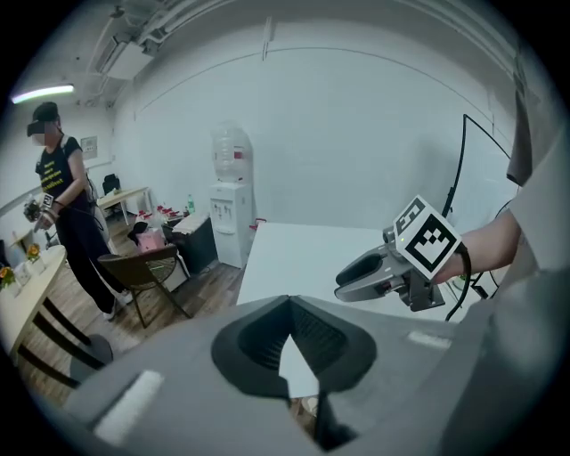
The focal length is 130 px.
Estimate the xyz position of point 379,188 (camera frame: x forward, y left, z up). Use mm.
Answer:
(946, -754, 327)

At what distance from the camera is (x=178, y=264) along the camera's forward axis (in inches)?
38.59

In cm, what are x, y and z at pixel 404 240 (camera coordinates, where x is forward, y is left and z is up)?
(13.4, -14.4, -1.4)

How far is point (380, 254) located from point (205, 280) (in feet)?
4.734

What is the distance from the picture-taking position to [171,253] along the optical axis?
0.690 m

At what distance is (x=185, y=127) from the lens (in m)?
1.073

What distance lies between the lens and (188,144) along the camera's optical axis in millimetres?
1154

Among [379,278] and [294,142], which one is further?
[294,142]

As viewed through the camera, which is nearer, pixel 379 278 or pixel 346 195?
pixel 379 278

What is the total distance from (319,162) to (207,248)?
134.5 cm

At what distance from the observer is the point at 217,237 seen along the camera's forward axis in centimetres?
123.4

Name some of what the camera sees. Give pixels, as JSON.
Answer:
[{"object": "chair", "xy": [143, 268]}, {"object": "person", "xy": [63, 209]}]

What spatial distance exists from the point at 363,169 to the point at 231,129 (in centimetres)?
107.0

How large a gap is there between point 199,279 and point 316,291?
1323mm

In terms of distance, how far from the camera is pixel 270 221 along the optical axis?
132.3 cm

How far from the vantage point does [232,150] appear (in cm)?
91.1

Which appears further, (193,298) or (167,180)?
(167,180)

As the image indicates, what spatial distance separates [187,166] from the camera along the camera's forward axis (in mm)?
1274
